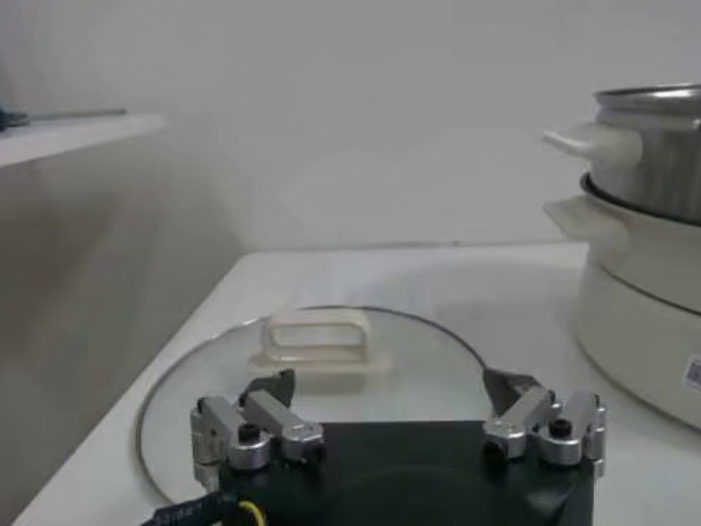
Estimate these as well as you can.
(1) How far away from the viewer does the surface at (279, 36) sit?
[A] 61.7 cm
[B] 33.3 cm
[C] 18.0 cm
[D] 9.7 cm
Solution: A
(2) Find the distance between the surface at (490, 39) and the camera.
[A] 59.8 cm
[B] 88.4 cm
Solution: A
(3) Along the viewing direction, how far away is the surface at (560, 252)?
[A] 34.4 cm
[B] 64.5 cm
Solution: B
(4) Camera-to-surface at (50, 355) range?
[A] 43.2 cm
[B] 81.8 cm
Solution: B
